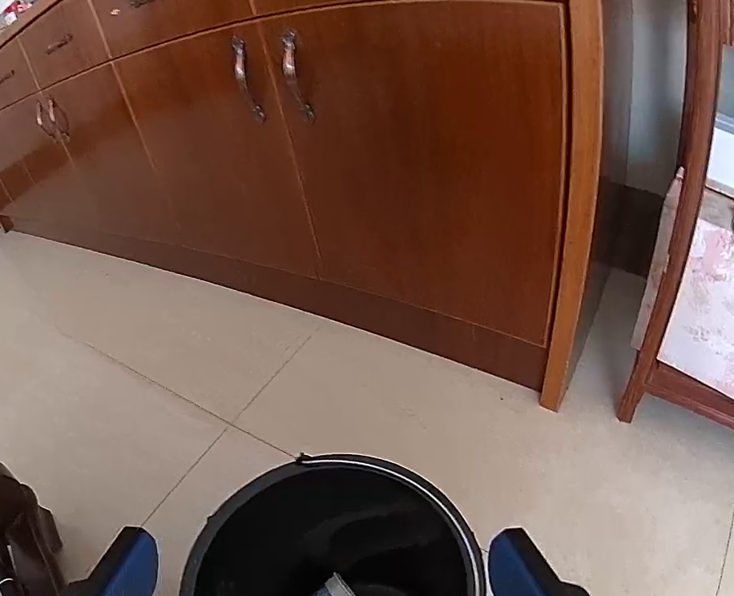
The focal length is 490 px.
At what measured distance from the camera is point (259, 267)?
93.9 cm

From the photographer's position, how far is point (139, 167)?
0.931 m

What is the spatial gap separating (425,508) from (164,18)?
2.481ft

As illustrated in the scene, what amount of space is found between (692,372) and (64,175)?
1.465 m

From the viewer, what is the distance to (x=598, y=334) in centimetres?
81.0

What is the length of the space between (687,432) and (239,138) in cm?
82.7

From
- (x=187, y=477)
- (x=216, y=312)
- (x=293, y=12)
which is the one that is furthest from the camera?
(x=216, y=312)

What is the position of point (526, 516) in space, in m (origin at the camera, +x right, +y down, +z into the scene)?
(0.215, 0.274, 0.573)

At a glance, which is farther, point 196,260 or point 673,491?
point 196,260

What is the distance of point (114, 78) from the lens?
78.1 cm

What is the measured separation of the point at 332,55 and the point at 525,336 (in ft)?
1.475

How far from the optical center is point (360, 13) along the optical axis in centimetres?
49.7

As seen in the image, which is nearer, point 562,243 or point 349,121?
point 562,243

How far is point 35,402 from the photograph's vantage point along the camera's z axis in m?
0.885

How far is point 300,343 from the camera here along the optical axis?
2.913ft

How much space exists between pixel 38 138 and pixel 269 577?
4.229 feet

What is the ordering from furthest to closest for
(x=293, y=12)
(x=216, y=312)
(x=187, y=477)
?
(x=216, y=312), (x=187, y=477), (x=293, y=12)

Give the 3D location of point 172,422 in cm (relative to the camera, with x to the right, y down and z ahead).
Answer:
(-33.5, 20.7, 78.1)

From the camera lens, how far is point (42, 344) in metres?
1.051

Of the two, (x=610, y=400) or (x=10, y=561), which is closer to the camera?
(x=10, y=561)

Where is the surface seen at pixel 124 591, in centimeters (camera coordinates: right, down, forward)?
(-4.8, 5.7, 7.7)

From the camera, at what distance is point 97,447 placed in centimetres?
76.1

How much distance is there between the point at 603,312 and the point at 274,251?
0.614 m
